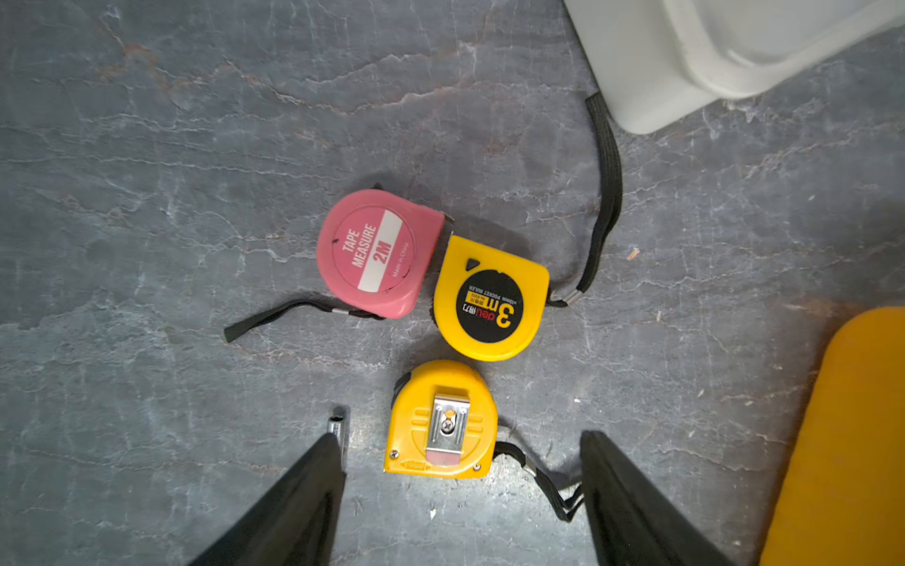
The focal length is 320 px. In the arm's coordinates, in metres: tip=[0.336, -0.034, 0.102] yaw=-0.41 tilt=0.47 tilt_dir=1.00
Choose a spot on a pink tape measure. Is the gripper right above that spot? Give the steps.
Pink tape measure: pixel (377, 255)
Spot straight below the gripper: (446, 376)
Gap right in the picture ≈ -0.036 m
Gap up in the picture ≈ 0.060 m
Picture right, in the arm's axes = (cos(yaw), sin(yaw)) = (cos(-0.41), sin(-0.41)) = (0.917, -0.399)
Picture up, in the arm's axes = (-sin(yaw), cos(yaw)) = (0.399, 0.917)
Move = gap right × picture right + gap up × picture up = -0.036 × (0.917, -0.399) + 0.060 × (0.399, 0.917) = (-0.009, 0.069) m
New position = tip + move = (0.336, -0.034) + (-0.009, 0.069) = (0.327, 0.035) m
Length of the move = √((-0.009)² + 0.069²) = 0.070 m
Lined up (within 0.02 m)? 0.070 ≥ 0.02, so no
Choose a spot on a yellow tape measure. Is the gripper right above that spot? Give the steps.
Yellow tape measure: pixel (443, 421)
Spot straight below the gripper: (446, 376)
Gap right in the picture ≈ -0.002 m
Gap up in the picture ≈ -0.021 m
Picture right, in the arm's axes = (cos(yaw), sin(yaw)) = (cos(-0.41), sin(-0.41)) = (0.917, -0.399)
Picture up, in the arm's axes = (-sin(yaw), cos(yaw)) = (0.399, 0.917)
Move = gap right × picture right + gap up × picture up = -0.002 × (0.917, -0.399) + (-0.021) × (0.399, 0.917) = (-0.010, -0.018) m
New position = tip + move = (0.336, -0.034) + (-0.010, -0.018) = (0.326, -0.052) m
Length of the move = √((-0.010)² + (-0.018)²) = 0.021 m
Lined up (within 0.02 m)? 0.021 ≥ 0.02, so no
